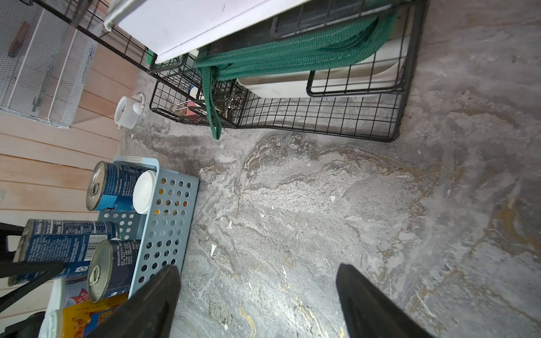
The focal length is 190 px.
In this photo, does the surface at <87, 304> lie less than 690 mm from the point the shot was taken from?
yes
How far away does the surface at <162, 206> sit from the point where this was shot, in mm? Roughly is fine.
292
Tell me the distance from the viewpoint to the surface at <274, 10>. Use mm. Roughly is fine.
104
